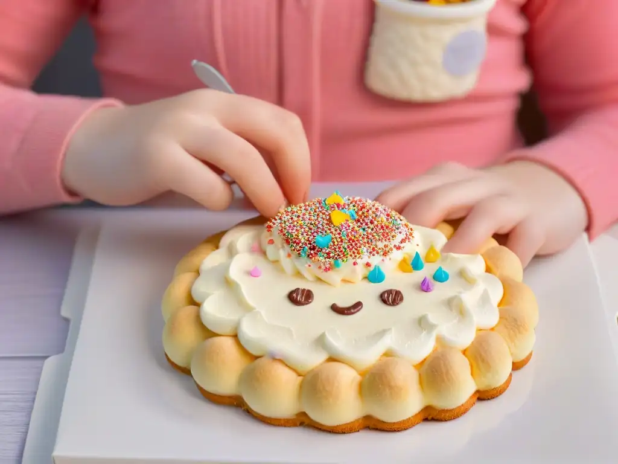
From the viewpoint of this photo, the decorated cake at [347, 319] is 54.2 centimeters away.
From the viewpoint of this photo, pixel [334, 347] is 52.4 centimeters away.
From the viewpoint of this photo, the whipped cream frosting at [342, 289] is 56.2 centimeters away.
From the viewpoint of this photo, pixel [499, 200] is 61.4 centimeters away.
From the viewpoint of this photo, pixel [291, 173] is 61.5 centimeters away.
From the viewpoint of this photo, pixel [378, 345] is 52.6 centimeters away.
